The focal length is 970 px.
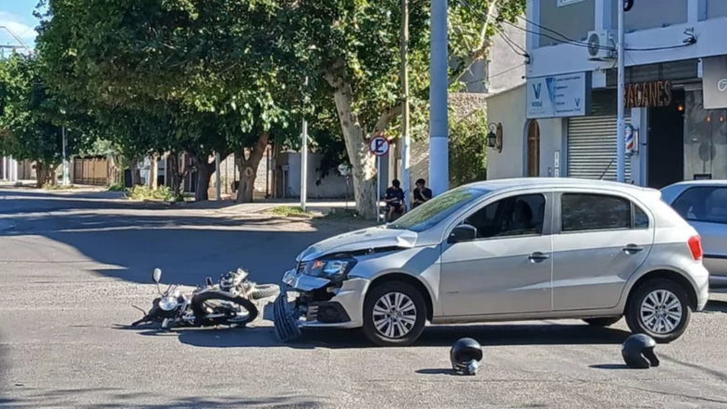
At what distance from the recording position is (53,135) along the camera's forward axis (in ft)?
219

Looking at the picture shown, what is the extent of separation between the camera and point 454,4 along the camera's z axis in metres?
30.0

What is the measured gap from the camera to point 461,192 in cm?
1072

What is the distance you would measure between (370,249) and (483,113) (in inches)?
1314

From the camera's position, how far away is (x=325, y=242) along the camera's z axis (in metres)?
10.4

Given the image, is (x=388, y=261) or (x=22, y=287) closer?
(x=388, y=261)

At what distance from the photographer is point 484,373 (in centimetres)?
878

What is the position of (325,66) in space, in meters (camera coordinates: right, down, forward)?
(-1.16, -4.17, 29.37)

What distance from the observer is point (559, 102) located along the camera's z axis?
2639 centimetres

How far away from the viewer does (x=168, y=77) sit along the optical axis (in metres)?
27.0

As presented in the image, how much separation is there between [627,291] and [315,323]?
3.30 meters

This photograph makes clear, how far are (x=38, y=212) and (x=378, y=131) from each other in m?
14.3

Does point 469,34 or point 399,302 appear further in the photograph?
point 469,34

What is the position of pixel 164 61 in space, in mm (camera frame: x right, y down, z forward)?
(-5397, -3869, 26369)

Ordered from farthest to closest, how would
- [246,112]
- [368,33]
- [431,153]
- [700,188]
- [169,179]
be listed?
[169,179] → [246,112] → [368,33] → [431,153] → [700,188]

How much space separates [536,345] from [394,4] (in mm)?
19919

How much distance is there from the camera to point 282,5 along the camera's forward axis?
90.5ft

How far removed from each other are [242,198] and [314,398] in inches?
1489

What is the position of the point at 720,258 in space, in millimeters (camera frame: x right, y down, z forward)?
(4819, 731, 13189)

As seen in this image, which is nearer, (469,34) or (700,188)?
(700,188)

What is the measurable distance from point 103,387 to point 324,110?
28572 millimetres

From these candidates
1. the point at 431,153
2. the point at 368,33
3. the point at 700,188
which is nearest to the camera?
the point at 700,188

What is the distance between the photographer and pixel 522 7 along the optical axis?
3351cm
